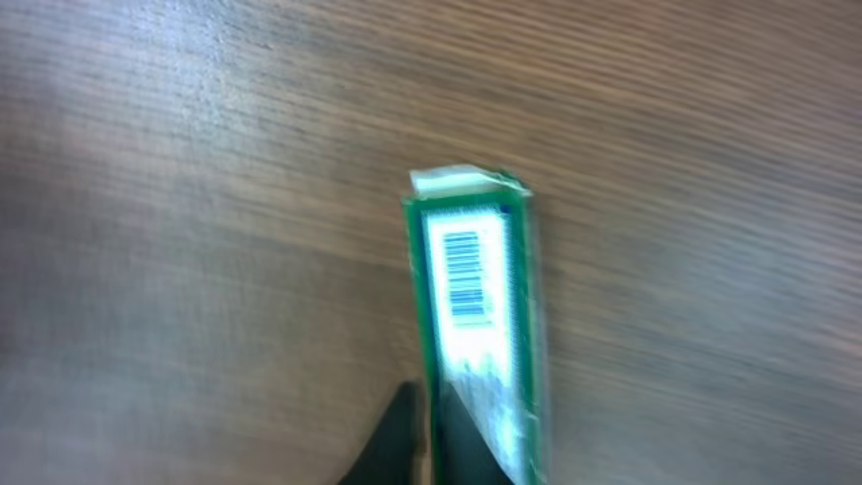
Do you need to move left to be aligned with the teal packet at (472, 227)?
nope

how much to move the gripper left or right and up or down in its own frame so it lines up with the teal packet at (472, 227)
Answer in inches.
Right by 0.4 in; up by 1.3 in.

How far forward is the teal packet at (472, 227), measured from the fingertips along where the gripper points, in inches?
0.7 in.

